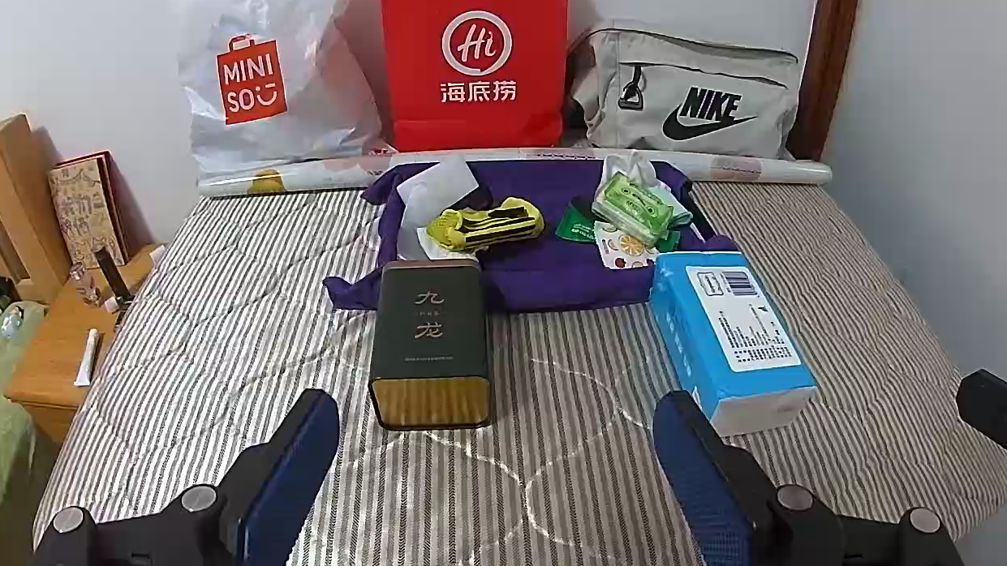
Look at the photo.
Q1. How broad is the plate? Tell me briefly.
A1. I can't answer that: there isn't a plate in the photo.

